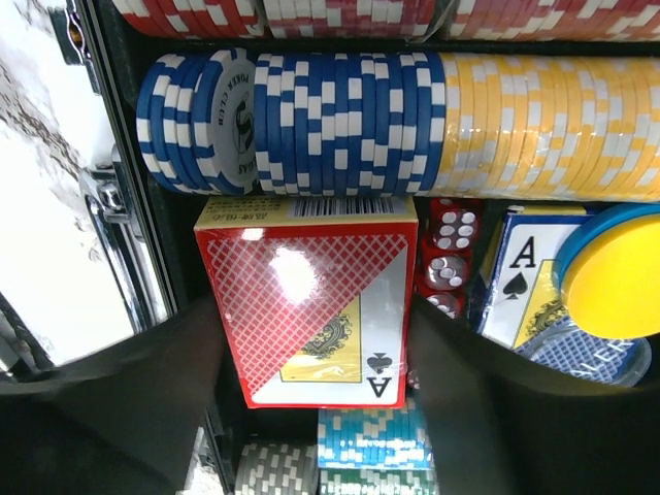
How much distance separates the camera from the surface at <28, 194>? 0.164 meters
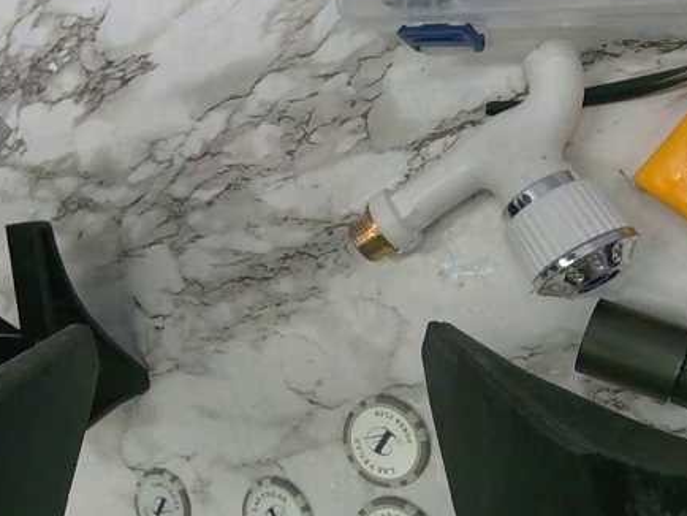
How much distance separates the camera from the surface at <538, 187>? 0.222 meters
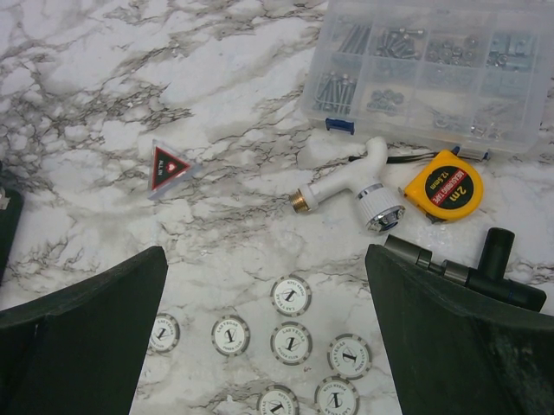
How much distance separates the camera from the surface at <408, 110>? 0.326 meters
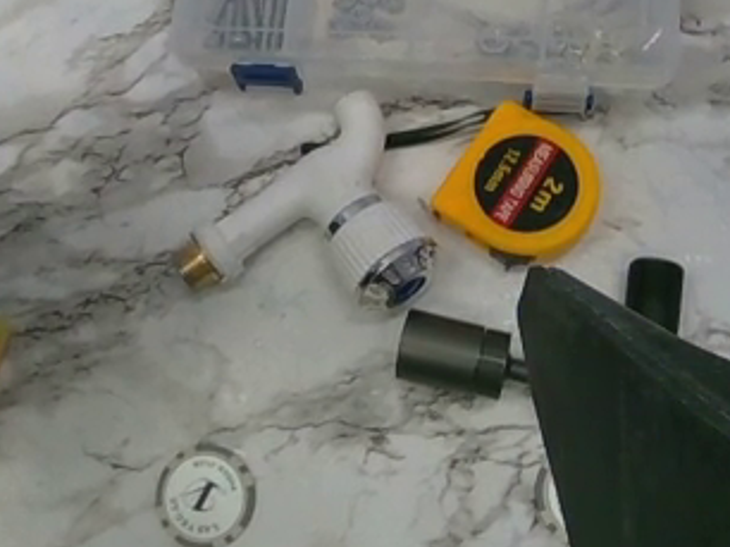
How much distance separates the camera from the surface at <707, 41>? 0.400 meters
